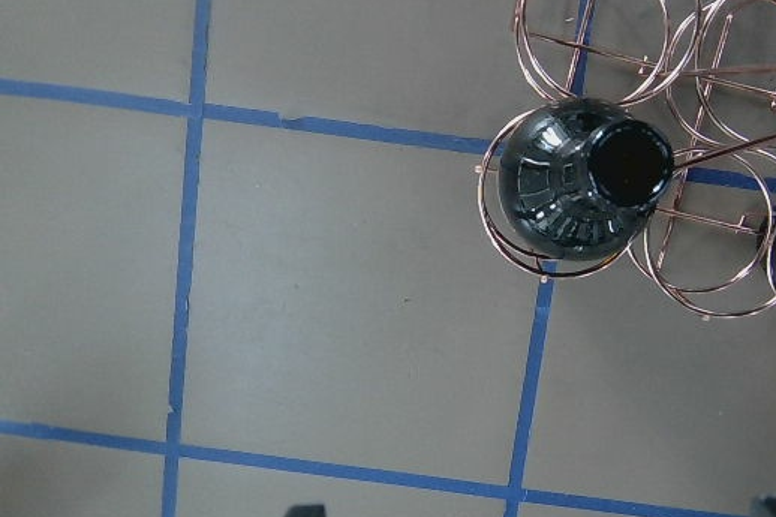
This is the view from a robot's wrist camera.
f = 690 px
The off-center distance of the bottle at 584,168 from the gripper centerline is 1.8 cm to the right.
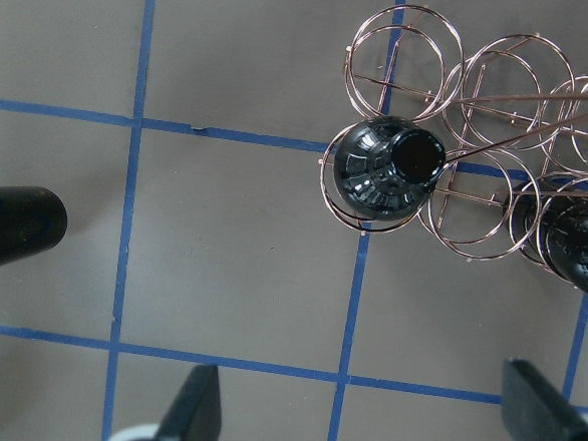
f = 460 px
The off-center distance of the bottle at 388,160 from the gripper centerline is 1.9 cm to the right.
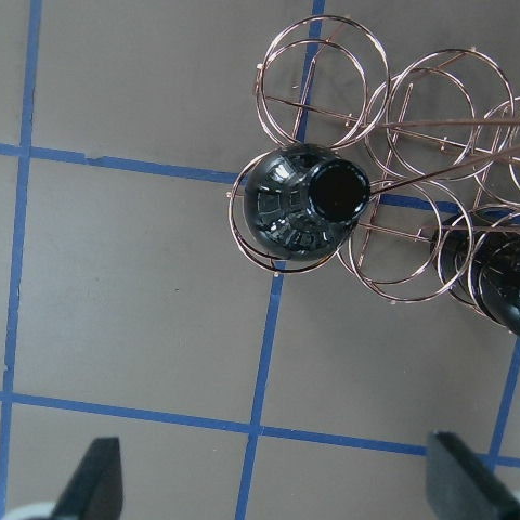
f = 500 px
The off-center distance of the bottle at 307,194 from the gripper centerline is 1.8 cm to the right.
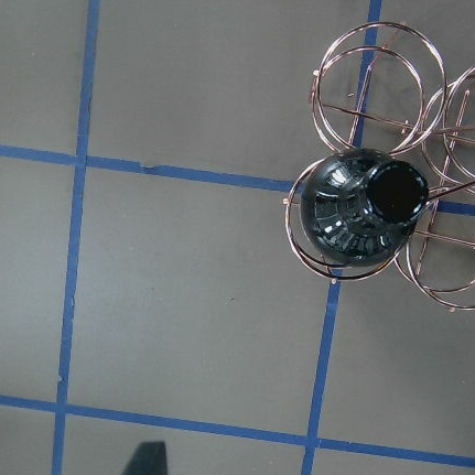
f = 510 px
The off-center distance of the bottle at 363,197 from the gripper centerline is 2.2 cm to the right.
